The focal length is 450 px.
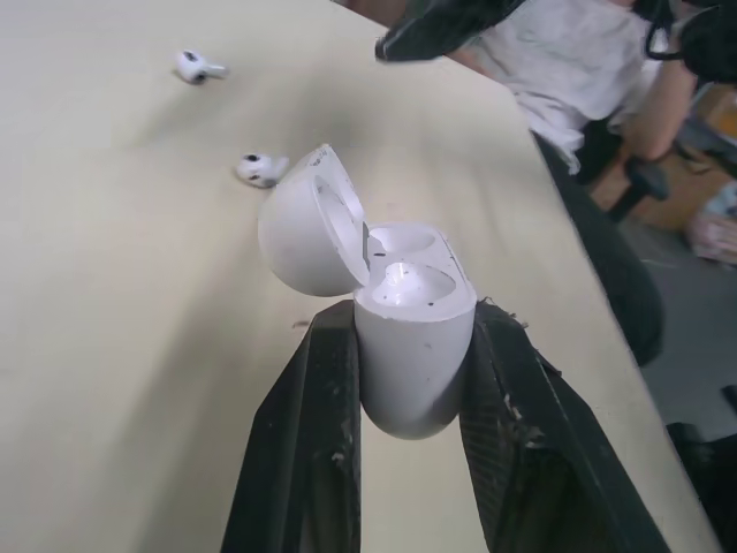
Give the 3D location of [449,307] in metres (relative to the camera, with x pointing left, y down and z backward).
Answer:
(-0.013, 0.005, -0.073)

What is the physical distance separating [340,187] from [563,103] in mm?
1040

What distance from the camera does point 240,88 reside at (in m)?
0.292

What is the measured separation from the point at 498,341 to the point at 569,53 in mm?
1094

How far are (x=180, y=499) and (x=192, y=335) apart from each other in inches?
2.11

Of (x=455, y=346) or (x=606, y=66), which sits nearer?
(x=455, y=346)

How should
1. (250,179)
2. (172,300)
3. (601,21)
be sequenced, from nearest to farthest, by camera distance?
(172,300), (250,179), (601,21)

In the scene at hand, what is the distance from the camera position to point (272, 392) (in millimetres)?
66

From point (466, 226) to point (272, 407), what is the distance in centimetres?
23.9

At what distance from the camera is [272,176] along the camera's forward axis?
230 mm

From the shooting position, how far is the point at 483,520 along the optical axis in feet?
0.233

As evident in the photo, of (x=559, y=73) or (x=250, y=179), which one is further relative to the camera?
(x=559, y=73)

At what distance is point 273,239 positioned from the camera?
0.076 meters

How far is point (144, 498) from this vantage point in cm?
11.9

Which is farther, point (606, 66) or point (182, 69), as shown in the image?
point (606, 66)

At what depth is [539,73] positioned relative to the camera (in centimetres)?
96.7

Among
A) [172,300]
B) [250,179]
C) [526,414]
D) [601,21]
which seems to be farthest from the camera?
[601,21]

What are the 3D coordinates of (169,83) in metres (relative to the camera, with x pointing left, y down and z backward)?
(0.119, -0.114, -0.266)

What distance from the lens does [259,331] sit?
0.552 ft

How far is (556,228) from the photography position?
13.42 inches

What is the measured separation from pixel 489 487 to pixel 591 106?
1.086m

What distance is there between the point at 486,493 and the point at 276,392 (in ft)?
0.117

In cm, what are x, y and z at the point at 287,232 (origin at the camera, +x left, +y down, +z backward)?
(1.4, -0.7, -7.4)
